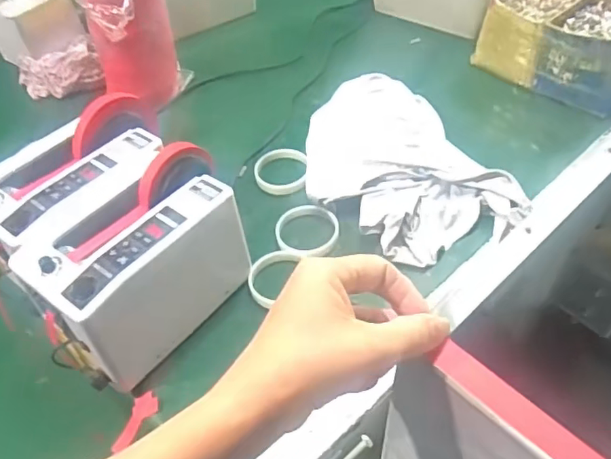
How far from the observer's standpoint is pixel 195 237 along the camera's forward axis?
0.578 m

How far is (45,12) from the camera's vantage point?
1.029 metres

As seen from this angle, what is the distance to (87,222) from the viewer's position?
1.971 feet

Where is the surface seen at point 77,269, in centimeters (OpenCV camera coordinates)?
(-22.6, 3.9, 54.2)

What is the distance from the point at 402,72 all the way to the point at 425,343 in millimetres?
832

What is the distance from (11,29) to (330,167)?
709 millimetres

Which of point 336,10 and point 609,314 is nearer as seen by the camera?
point 609,314

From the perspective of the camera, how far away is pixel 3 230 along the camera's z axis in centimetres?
59.1

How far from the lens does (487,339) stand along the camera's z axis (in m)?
0.584

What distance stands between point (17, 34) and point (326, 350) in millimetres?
1048

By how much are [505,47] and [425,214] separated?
1.270ft

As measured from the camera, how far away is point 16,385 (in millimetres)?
1742

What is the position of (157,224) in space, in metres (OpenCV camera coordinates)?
(-0.154, -0.005, 0.571)

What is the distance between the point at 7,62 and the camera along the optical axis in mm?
1078

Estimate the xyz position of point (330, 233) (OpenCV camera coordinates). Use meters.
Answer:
(0.033, 0.005, 0.730)

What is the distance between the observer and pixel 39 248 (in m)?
0.566

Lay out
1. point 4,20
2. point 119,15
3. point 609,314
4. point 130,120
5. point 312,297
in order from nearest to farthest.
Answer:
point 312,297
point 609,314
point 130,120
point 119,15
point 4,20

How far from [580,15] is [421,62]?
267mm

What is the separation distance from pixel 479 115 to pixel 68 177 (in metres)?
0.685

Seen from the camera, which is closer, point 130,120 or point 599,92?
point 130,120

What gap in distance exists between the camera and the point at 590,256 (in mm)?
497

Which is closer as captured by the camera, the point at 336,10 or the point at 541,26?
the point at 541,26

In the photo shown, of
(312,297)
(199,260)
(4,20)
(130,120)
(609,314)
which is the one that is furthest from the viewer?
(4,20)
